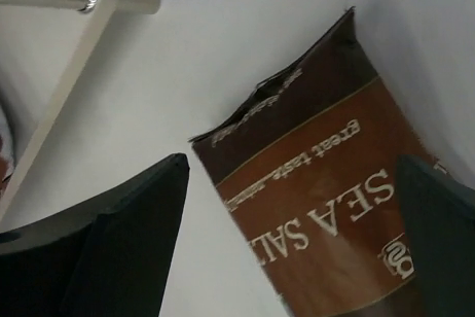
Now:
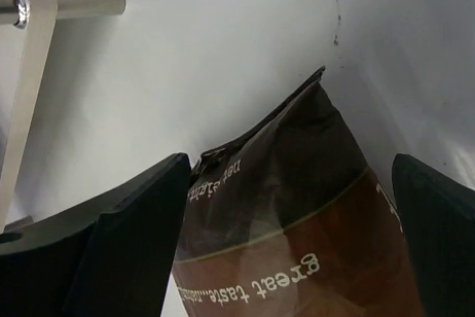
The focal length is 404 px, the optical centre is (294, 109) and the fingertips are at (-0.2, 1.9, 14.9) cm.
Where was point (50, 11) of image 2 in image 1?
[113, 2]
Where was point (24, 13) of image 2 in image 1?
[92, 2]
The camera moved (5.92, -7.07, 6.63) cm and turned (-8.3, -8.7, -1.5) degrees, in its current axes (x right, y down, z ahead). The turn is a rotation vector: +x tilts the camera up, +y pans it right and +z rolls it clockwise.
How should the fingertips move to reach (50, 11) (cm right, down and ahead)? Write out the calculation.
In image 1: (113, 2)
Lens distortion: small
With the camera's turn undone = (113, 2) rotated by (8.3, 8.7, 1.5) degrees = (179, -60)
Shift in x = 179 - 50 = 129 px
Pixels from centre = 179 - 294 = -115 px
Depth = (focal length · move right - pixels from centre · move ahead) / shift = (404 · 5.92 - (-115) · 6.63) / 129 = (2391.68 - (-762.45)) / 129 = 3154.13 / 129 = 24.5 cm
Right of the camera ≈ -15.0 cm
Down from the camera ≈ -6.0 cm
Offset = (right, down, depth) - fingertips = (-15.0, -6.0, 24.5) - (-0.2, 1.9, 14.9) = (-14.8, -7.9, 9.6) cm
Would closing now pinch that exact spot? no
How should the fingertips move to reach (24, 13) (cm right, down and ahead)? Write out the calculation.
In image 1: (92, 2)
Lens distortion: small
With the camera's turn undone = (92, 2) rotated by (8.3, 8.7, 1.5) degrees = (160, -59)
Shift in x = 160 - 24 = 136 px
Pixels from centre = 160 - 294 = -134 px
Depth = (focal length · move right - pixels from centre · move ahead) / shift = (404 · 5.92 - (-134) · 6.63) / 136 = (2391.68 - (-888.42)) / 136 = 3280.1 / 136 = 24.1 cm
Right of the camera ≈ -16.3 cm
Down from the camera ≈ -5.8 cm
Offset = (right, down, depth) - fingertips = (-16.3, -5.8, 24.1) - (-0.2, 1.9, 14.9) = (-16.1, -7.7, 9.2) cm
Would closing now pinch that exact spot? no
